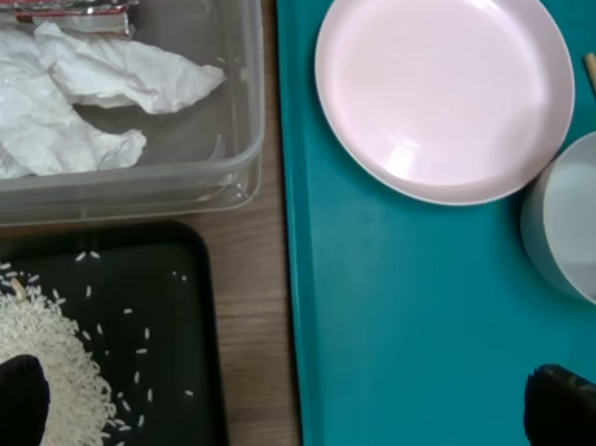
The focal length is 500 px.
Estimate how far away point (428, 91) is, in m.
0.365
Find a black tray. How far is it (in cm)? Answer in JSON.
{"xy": [149, 275], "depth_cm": 32.4}
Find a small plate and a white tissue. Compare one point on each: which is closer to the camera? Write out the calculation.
Small plate: at (447, 82), depth: about 36.8 cm
White tissue: at (110, 71), depth: about 29.7 cm
Compare the depths: 29.7 < 36.8
Closer to the camera: white tissue
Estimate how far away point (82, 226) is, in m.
0.321
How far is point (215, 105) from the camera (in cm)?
34.4
